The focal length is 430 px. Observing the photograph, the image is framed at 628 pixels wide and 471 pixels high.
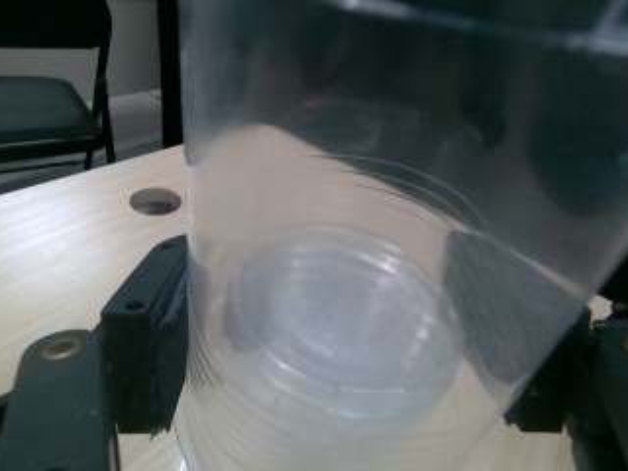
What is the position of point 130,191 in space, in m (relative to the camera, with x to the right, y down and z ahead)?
(-0.183, -0.044, 0.412)

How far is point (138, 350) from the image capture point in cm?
6.8

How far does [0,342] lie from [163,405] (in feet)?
0.833

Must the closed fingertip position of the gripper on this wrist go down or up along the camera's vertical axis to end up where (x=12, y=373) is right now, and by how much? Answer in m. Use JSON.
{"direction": "down", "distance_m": 0.075}

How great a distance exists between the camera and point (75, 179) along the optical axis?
408mm

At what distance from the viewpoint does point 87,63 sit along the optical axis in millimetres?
1282

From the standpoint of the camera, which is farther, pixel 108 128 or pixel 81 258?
pixel 108 128

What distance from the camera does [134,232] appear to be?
366 millimetres

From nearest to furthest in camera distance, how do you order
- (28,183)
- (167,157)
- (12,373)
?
(12,373), (167,157), (28,183)

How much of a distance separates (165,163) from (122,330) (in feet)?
1.432

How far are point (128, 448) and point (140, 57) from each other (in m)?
1.673

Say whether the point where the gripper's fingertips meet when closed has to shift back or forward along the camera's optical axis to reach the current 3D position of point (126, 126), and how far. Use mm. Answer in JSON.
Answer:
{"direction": "forward", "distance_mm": 1563}

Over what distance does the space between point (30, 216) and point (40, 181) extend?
1182 millimetres

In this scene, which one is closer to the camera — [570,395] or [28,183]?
[570,395]

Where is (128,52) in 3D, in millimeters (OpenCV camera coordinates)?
(-694, -686, 1538)

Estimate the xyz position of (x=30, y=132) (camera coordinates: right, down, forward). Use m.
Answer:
(-0.635, -0.231, 0.903)

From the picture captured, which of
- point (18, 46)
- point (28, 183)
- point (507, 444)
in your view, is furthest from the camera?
point (28, 183)

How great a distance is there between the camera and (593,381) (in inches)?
2.72

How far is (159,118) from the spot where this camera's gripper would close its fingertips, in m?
1.880

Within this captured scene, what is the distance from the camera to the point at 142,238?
362 mm

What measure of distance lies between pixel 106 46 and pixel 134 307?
1.046 meters

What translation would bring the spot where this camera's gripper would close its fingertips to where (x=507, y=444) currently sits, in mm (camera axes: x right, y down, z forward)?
(124, 128, 171)

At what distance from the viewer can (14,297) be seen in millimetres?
283

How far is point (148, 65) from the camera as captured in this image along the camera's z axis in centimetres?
162.3

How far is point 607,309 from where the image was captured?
416 mm
